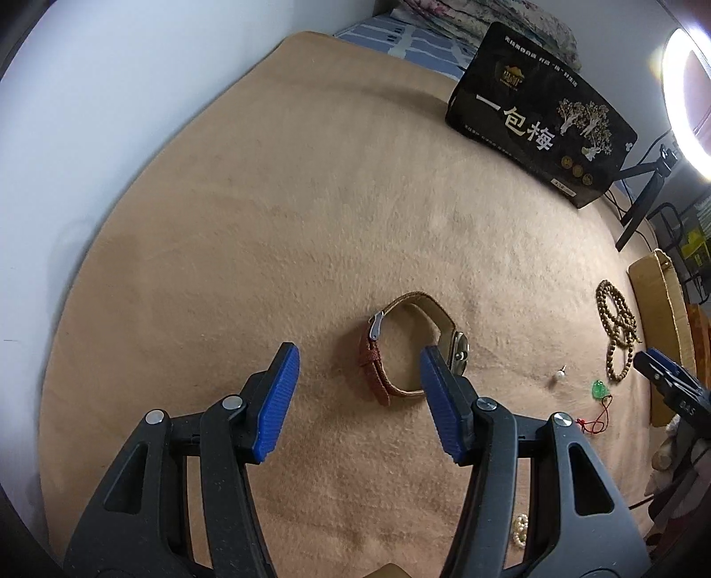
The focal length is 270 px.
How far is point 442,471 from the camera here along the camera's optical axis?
128mm

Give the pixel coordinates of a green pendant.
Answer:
(600, 390)

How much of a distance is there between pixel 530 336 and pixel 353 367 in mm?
139

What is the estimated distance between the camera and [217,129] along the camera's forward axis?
0.195 meters

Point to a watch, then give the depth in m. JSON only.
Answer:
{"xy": [400, 351], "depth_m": 0.153}

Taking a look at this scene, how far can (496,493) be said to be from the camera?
0.132 feet

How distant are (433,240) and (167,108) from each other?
26.4 centimetres

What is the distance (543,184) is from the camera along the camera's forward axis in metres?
0.274

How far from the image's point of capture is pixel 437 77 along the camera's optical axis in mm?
343

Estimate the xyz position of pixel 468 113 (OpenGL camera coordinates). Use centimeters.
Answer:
(12.7, 19.0, -25.1)

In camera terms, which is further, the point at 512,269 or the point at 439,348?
the point at 512,269

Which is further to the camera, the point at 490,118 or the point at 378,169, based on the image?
the point at 490,118

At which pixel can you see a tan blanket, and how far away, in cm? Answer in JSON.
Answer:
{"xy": [267, 222], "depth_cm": 16.8}

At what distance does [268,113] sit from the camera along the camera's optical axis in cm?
21.5

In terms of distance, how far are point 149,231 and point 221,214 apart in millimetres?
55

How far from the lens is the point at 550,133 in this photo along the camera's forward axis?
0.745 feet

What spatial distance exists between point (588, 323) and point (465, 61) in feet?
2.201

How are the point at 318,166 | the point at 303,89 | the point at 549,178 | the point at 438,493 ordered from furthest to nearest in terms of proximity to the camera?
1. the point at 549,178
2. the point at 303,89
3. the point at 318,166
4. the point at 438,493

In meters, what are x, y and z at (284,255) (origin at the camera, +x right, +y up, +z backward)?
(-0.043, 0.015, -0.162)

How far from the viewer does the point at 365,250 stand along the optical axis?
6.88 inches
